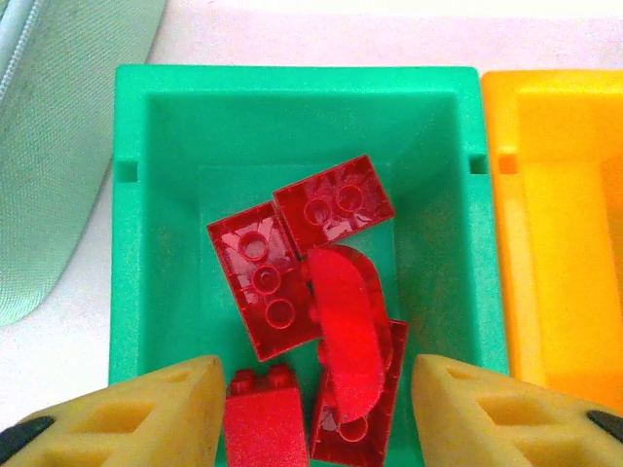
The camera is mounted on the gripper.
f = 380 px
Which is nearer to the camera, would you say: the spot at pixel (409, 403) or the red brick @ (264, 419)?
The red brick @ (264, 419).
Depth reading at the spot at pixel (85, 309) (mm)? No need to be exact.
183mm.
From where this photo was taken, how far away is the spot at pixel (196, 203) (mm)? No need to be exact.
181mm.
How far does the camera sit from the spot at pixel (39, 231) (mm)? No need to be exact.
150mm.
